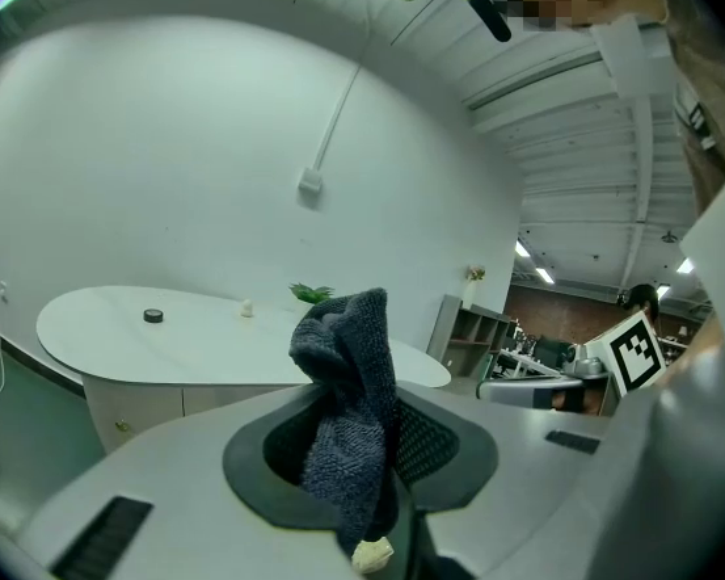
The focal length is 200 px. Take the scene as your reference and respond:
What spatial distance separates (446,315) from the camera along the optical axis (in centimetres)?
120.4

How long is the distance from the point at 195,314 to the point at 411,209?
41.88 inches

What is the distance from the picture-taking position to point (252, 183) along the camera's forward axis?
0.659 m

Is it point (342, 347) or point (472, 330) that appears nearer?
point (342, 347)

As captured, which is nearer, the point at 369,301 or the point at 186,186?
the point at 369,301

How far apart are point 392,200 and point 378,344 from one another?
1015 millimetres

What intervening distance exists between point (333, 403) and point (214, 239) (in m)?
0.817

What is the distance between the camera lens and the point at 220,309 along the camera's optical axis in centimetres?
58.0

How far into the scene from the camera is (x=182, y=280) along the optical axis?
60.1 cm

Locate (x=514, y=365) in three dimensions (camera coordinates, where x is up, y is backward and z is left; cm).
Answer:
(-146.5, -317.8, -295.2)

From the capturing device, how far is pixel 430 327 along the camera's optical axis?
1.244 meters

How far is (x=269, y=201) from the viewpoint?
0.705m

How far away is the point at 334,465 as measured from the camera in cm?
6.6

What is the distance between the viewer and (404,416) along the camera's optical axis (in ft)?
0.257

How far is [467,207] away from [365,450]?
1.527 metres

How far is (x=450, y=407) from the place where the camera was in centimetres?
6.7

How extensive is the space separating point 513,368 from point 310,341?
455.5cm

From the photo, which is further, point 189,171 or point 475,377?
point 475,377

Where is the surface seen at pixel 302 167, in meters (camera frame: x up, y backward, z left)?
(0.520, -0.735, 0.253)

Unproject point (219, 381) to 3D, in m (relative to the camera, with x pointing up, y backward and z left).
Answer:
(-0.151, -0.264, 0.233)

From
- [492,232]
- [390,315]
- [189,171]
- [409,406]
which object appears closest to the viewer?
[409,406]

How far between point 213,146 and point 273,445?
3.166ft

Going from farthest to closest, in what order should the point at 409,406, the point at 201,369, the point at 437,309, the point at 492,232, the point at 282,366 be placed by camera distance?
the point at 492,232 → the point at 437,309 → the point at 282,366 → the point at 201,369 → the point at 409,406
